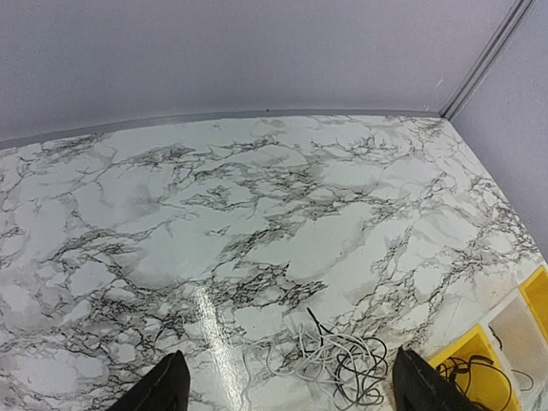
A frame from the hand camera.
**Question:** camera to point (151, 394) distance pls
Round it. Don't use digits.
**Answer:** Seven centimetres

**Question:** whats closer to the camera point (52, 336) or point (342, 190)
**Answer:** Point (52, 336)

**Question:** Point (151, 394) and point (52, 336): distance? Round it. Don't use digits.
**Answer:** Thirty-two centimetres

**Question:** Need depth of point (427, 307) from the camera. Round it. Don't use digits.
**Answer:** Forty-one centimetres

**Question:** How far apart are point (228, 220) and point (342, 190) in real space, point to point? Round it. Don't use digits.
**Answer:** Nineteen centimetres

